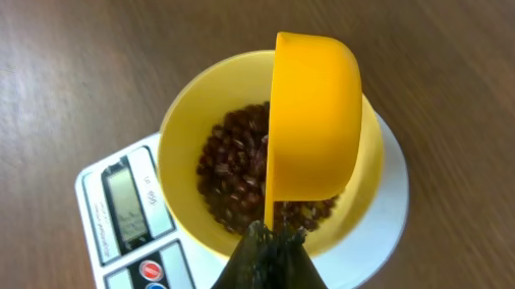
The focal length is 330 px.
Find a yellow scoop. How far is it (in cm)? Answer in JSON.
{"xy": [316, 96], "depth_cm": 10.3}
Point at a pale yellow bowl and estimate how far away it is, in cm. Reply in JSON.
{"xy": [230, 87], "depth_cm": 21.2}
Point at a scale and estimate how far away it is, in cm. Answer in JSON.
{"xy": [153, 266], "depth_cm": 21.2}
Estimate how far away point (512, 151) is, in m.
0.25
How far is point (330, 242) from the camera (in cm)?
15.4
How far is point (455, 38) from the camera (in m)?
0.30
